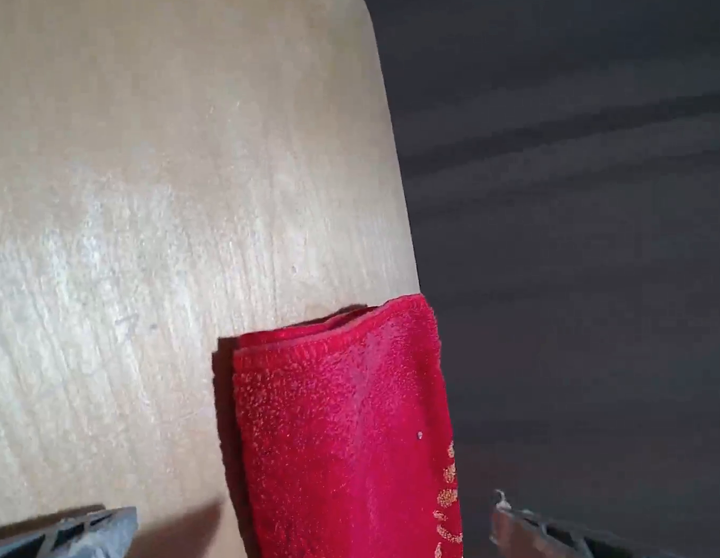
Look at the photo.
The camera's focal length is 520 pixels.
From the viewpoint of this photo, pixel 66,371 is 11 cm away.
The camera sees pixel 528,368 at a depth of 92 cm.
Relative to the camera, pixel 139,532 sits at a depth of 12 cm.
Weighing pixel 167,350 against pixel 619,173 for camera distance, the nearer is pixel 167,350.
The depth at pixel 315,336 is 17 cm.
